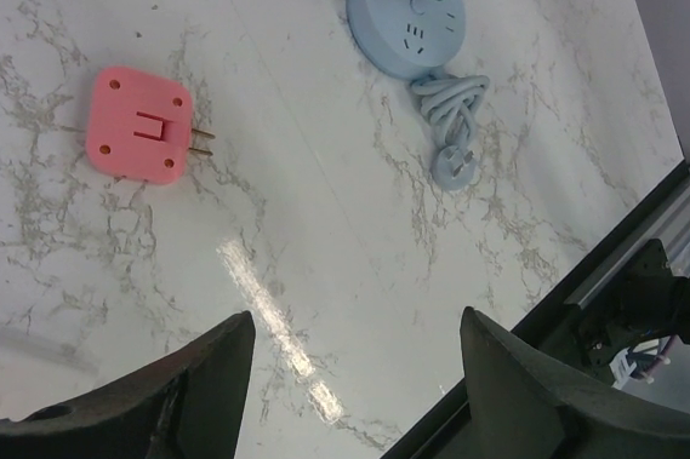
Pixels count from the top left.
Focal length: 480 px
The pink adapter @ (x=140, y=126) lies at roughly 29 centimetres from the camera.
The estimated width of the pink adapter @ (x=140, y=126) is 7 centimetres.
